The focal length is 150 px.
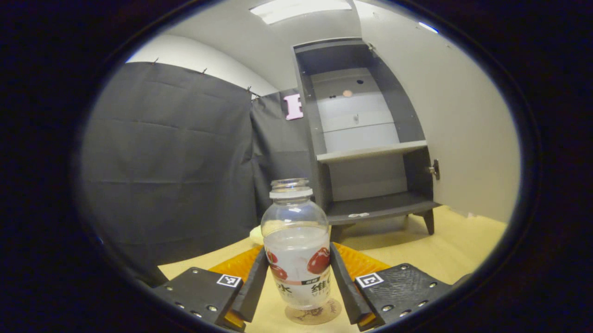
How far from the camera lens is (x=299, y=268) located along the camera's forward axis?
9.0 centimetres

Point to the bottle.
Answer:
(296, 245)

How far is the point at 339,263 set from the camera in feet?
0.298

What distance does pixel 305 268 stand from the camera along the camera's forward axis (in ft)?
0.297

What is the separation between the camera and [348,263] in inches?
3.52

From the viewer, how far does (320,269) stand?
0.095m

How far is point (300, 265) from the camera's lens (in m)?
0.090
